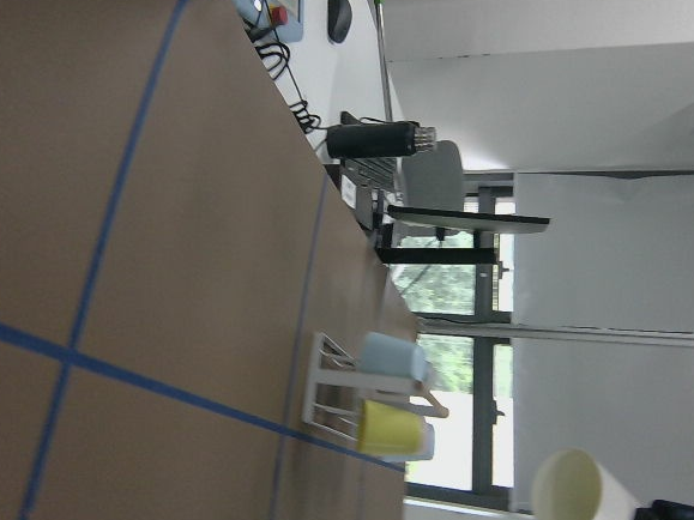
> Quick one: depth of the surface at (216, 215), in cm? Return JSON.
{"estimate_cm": 58.7}
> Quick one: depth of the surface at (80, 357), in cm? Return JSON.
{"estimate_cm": 41.7}
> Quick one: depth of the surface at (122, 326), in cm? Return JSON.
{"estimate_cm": 45.8}
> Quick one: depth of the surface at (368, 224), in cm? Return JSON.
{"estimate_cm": 126.2}
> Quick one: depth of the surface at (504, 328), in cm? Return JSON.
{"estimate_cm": 148.7}
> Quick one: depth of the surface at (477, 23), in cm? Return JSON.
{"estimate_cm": 236.2}
